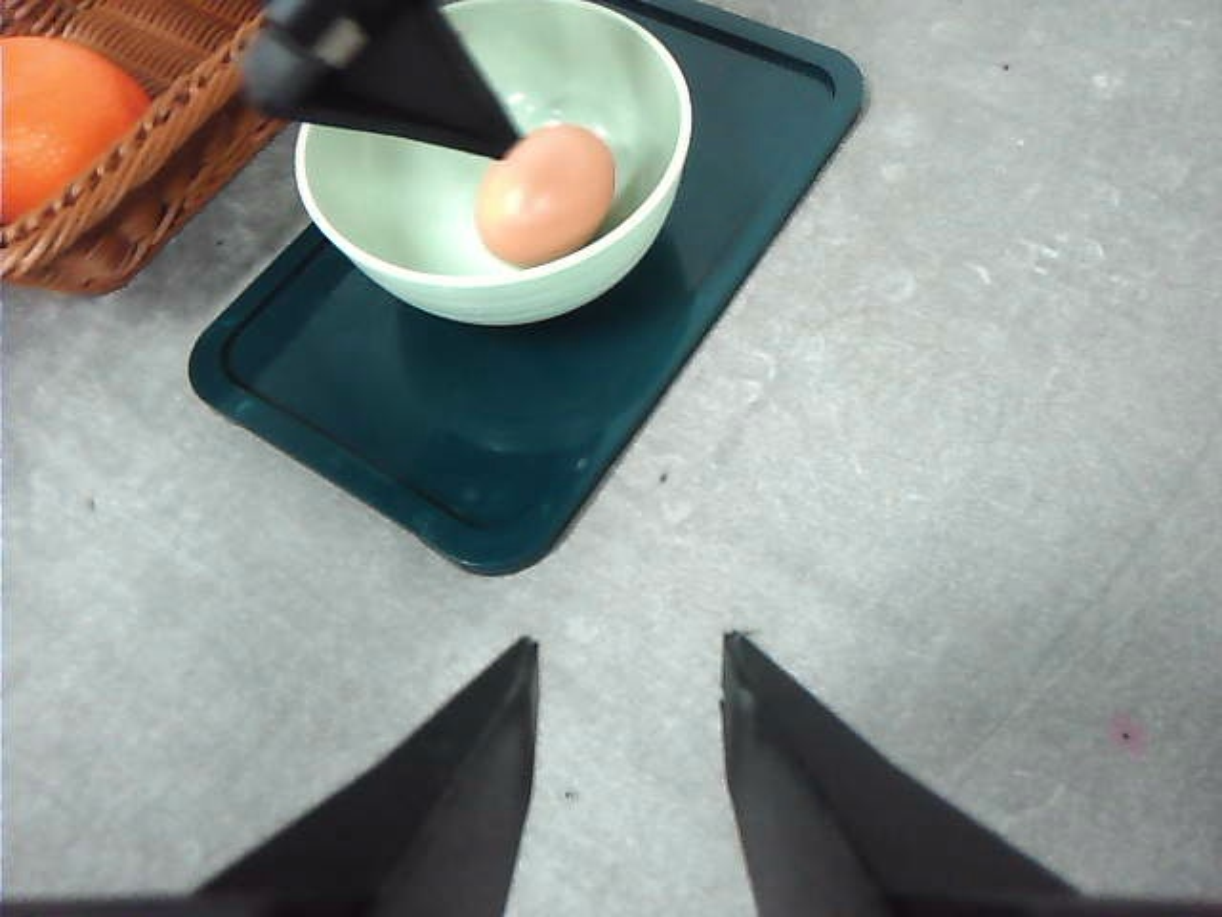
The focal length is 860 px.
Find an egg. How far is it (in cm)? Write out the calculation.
Location: (545, 195)
Edge pixels: (487, 247), (605, 147)
Size in the image = sqrt((605 - 487)^2 + (247 - 147)^2) = 155 px
Real size ≈ 5.5 cm
Depth = focal length * real size / size in the image = 860 * 5.5 / 155 = 30.5 cm
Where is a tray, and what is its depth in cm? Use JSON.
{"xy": [478, 434], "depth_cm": 30.8}
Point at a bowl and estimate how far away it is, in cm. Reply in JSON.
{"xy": [392, 199], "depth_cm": 32.0}
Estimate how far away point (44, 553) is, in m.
0.304
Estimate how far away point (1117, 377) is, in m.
0.304
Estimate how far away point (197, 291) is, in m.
0.351
